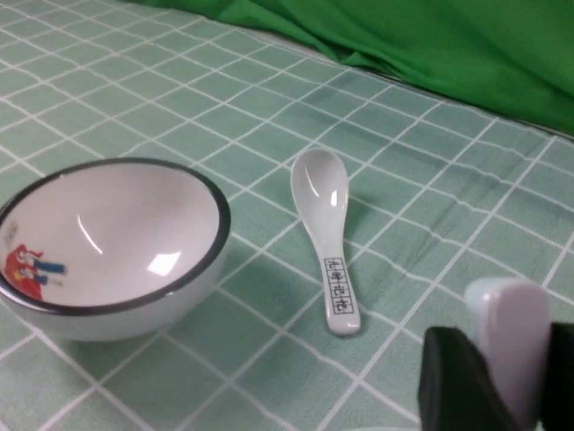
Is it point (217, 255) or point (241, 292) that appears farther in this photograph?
point (241, 292)

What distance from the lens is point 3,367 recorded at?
266 mm

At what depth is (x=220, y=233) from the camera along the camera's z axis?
0.263 meters

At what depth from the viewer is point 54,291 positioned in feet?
0.908

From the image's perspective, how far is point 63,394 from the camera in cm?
25.5

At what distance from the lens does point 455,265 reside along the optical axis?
12.57 inches

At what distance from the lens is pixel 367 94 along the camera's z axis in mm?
479

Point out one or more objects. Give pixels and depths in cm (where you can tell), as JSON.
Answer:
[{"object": "plain spoon", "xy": [513, 335]}, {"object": "cartoon bowl", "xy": [103, 233], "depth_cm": 30.1}]

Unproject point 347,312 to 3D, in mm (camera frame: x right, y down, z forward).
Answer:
(32, 51, 283)

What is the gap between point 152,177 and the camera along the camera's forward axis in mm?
306

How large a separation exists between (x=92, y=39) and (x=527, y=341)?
55.5 centimetres

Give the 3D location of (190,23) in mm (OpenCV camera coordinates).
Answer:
(-104, -208, 597)

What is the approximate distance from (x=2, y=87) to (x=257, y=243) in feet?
0.982

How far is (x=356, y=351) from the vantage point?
27.2 cm

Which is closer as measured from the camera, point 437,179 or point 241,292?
point 241,292

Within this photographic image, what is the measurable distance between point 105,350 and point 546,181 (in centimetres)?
31.0

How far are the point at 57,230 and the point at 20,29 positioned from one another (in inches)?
15.19

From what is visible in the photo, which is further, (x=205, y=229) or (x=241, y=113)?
(x=241, y=113)
